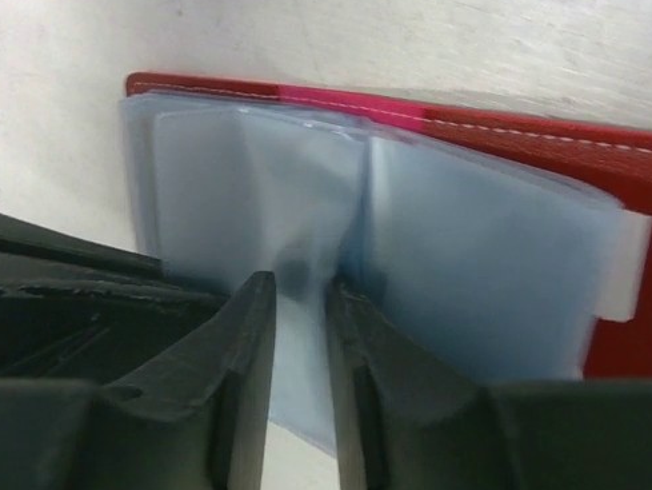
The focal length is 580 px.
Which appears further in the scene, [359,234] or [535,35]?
[359,234]

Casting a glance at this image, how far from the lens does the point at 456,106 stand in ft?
0.393

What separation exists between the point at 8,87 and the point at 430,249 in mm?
188

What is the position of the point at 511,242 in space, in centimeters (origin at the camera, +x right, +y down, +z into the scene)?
(3.6, -0.1, 11.4)

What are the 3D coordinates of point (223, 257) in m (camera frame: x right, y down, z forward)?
(-0.027, 0.003, 0.151)

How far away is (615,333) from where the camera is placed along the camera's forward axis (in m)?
0.114

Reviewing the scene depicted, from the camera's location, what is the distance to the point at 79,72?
191mm

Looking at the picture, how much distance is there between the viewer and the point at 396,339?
9.8 cm

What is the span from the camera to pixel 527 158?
0.371 ft

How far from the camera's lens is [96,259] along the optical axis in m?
0.133

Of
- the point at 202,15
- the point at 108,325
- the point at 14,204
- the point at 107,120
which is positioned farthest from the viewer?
the point at 14,204

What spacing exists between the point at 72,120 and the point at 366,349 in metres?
0.159

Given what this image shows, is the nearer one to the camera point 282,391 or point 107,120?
point 282,391

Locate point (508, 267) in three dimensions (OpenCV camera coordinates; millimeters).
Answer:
(36, 4, 116)

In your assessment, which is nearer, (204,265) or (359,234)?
(359,234)

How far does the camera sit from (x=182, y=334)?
141 millimetres

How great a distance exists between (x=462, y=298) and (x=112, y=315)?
76mm

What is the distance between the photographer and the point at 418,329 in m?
0.132

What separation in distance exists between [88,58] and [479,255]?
0.144 meters

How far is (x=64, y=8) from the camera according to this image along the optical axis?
18.5cm

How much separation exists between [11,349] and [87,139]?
0.104 meters

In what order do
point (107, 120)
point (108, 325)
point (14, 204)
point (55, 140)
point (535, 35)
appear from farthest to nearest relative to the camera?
point (14, 204)
point (55, 140)
point (107, 120)
point (108, 325)
point (535, 35)

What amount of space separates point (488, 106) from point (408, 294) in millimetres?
44
